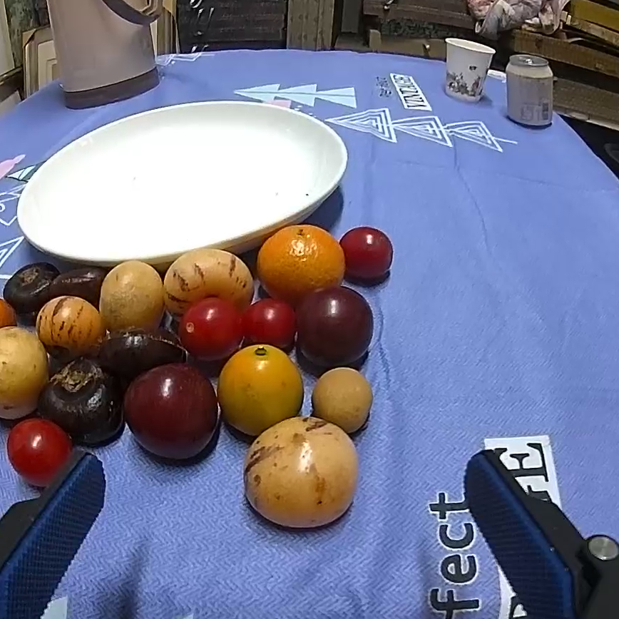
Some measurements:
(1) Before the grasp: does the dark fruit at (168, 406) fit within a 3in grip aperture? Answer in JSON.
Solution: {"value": true}
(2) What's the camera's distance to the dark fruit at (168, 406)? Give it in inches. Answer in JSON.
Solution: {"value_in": 6.6}
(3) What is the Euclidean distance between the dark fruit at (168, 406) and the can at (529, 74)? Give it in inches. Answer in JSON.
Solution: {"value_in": 21.9}
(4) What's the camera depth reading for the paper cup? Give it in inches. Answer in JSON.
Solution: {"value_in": 18.5}
